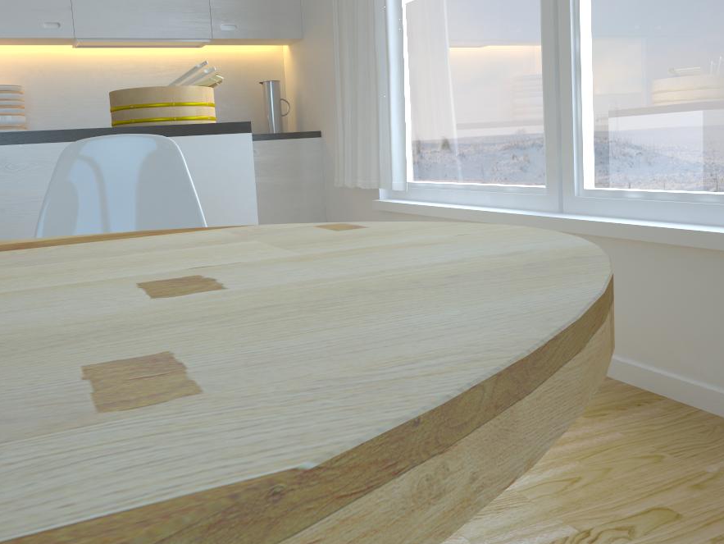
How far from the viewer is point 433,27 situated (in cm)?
341

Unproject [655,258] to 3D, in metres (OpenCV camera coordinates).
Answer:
(0.92, -0.05, 2.31)

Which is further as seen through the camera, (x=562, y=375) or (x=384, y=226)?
(x=384, y=226)

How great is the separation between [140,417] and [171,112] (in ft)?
7.51

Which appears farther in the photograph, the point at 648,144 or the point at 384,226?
the point at 648,144

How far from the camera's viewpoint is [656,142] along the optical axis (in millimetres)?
2351

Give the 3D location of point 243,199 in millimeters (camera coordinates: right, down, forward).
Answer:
(-419, -254, 2533)

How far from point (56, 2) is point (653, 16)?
3.20 meters

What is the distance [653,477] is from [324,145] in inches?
124

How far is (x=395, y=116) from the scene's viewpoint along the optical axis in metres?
3.52

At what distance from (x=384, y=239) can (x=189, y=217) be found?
2.64 feet

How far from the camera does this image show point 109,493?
26 cm

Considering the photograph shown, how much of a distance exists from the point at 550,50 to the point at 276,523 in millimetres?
2680

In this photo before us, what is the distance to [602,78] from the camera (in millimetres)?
2515

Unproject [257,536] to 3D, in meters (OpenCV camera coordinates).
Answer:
(-0.04, 0.09, 0.26)

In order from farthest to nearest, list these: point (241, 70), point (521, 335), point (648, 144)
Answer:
point (241, 70), point (648, 144), point (521, 335)

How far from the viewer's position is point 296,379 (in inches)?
14.7

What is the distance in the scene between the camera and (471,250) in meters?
0.76

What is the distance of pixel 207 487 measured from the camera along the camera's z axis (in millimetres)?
260

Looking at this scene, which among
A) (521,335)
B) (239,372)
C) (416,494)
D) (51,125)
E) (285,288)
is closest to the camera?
(416,494)

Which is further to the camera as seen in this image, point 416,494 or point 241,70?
point 241,70

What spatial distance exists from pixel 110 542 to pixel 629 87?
98.1 inches

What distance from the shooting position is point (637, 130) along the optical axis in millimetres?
2412
